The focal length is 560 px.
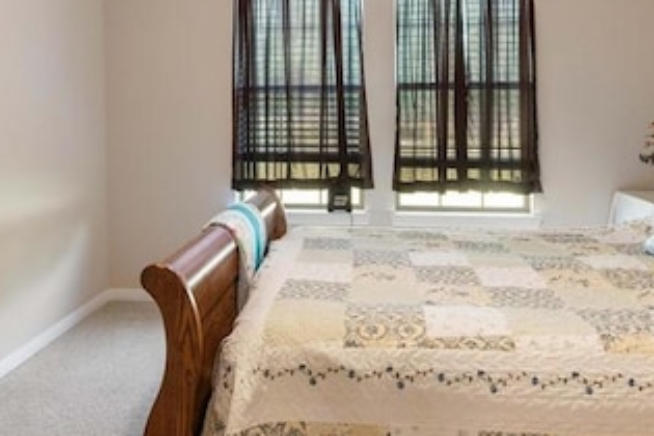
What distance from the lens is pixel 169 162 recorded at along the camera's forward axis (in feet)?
12.1

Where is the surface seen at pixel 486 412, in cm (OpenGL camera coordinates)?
(37, -44, -142)

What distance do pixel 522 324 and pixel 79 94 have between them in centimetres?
291

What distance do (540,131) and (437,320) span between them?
93.8 inches

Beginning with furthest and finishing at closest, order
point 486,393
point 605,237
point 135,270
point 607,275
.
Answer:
point 135,270 > point 605,237 > point 607,275 > point 486,393

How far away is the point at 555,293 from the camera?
1779 mm

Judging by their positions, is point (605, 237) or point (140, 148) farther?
point (140, 148)

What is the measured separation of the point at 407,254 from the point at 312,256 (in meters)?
0.36

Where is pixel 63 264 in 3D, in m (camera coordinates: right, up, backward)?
(-1.56, -0.26, -3.28)

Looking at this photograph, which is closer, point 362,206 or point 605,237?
point 605,237

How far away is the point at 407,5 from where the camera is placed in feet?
11.2

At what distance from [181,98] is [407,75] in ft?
4.93

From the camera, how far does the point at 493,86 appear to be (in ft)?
11.4

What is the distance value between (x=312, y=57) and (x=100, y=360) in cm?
214

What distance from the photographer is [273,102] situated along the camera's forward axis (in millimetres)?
3579

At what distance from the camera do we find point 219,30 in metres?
3.52

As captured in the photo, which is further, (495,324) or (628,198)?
(628,198)

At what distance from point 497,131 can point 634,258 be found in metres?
1.52

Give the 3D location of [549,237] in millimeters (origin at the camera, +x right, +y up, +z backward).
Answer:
(937, -62, -2481)

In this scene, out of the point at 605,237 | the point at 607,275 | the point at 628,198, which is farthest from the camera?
the point at 628,198

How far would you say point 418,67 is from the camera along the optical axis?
11.4ft

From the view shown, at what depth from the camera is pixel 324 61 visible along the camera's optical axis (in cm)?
350

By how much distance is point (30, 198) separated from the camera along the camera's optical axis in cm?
291
